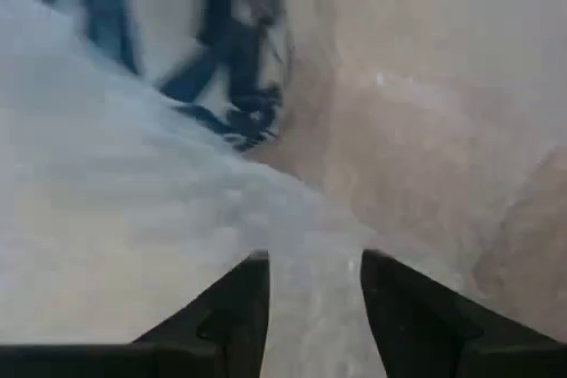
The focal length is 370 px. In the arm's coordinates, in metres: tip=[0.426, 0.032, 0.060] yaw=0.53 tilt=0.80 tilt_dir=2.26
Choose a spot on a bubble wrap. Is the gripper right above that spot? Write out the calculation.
Bubble wrap: at (314, 311)
Going straight down, the gripper lands at: (331, 301)
Gap right in the image ~ -0.007 m
Gap up in the image ~ -0.005 m
Image right, in the arm's axes = (cos(yaw), sin(yaw)) = (cos(0.53), sin(0.53)) = (0.863, 0.506)
Image up, in the arm's axes = (-sin(yaw), cos(yaw)) = (-0.506, 0.863)
Move = gap right * image right + gap up * image up = -0.007 * (0.863, 0.506) + (-0.005) * (-0.506, 0.863) = (-0.004, -0.008) m
New position = tip + move = (0.426, 0.032) + (-0.004, -0.008) = (0.422, 0.024) m
Length of the move = sqrt((-0.004)**2 + (-0.008)**2) = 0.009 m
Lined up (within 0.02 m)? 0.009 < 0.02, so yes
